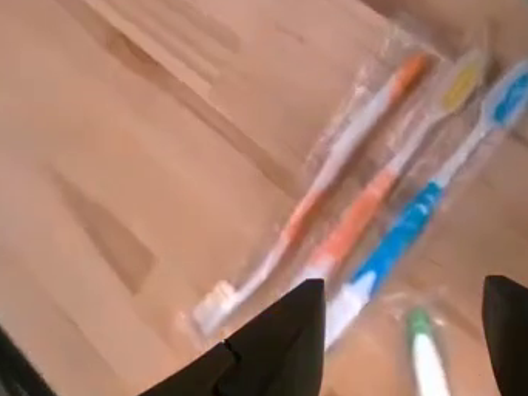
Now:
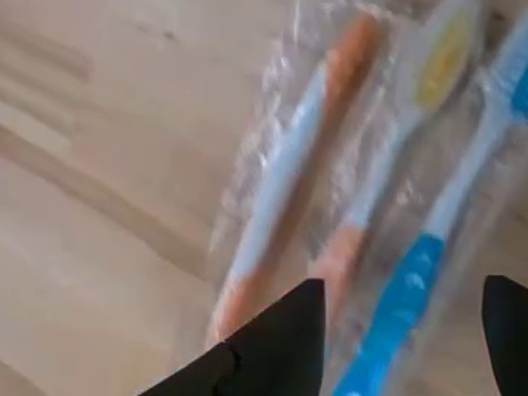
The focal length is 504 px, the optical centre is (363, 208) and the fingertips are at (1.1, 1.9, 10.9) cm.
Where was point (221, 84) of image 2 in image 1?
[328, 74]
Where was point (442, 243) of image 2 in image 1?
[441, 189]
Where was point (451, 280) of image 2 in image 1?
[442, 212]
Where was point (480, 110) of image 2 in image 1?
[476, 117]
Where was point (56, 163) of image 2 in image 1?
[197, 98]
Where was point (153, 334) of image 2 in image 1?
[247, 224]
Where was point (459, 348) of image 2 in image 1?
[436, 258]
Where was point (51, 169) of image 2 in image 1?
[193, 101]
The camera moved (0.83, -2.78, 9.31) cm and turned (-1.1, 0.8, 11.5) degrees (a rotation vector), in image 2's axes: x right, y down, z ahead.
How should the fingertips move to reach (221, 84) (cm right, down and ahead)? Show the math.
Match in image 1: (328, 74)
Lens distortion: small
Without the rotation = (328, 74) rotated by (1.1, -0.8, -11.5) degrees = (294, 74)
Parallax in x = 294 - 221 = 73 px
Pixels from centre = 294 - 363 = -69 px
Depth = (focal length * move right - pixels from centre * move ahead) / parallax = (504 * 0.83 - (-69) * 9.31) / 73 = (418.32 - (-642.39)) / 73 = 1060.71 / 73 = 14.5 cm
Right of the camera = (x - centre x) * depth / focal length = (221 - 363) * 14.5 / 504 = -4.1 cm
Down from the camera = (y - centre y) * depth / focal length = (84 - 208) * 14.5 / 504 = -3.6 cm
From the fingertips = (right, down, depth) - fingertips = (-4.1, -3.6, 14.5) - (1.1, 1.9, 10.9) = (-5.2, -5.5, 3.6) cm
Would closing now pinch that exact spot? no
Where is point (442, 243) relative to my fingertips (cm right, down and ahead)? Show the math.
Match in image 1: (441, 189)
Lens distortion: small
Without the rotation = (441, 189) rotated by (1.1, -0.8, -11.5) degrees = (428, 165)
Parallax in y = 165 - 243 = -78 px
Pixels from centre = 165 - 208 = -43 px
Depth = (focal length * move down - pixels from centre * move ahead) / parallax = (504 * (-2.78) - (-43) * 9.31) / (-78) = (-1401.12 - (-400.33)) / (-78) = -1000.79 / (-78) = 12.8 cm
Right of the camera = (x - centre x) * depth / focal length = (442 - 363) * 12.8 / 504 = 2.0 cm
Down from the camera = (y - centre y) * depth / focal length = (243 - 208) * 12.8 / 504 = 0.9 cm
From the fingertips = (right, down, depth) - fingertips = (2.0, 0.9, 12.8) - (1.1, 1.9, 10.9) = (0.9, -1.0, 1.9) cm
Would closing now pinch that exact spot? no
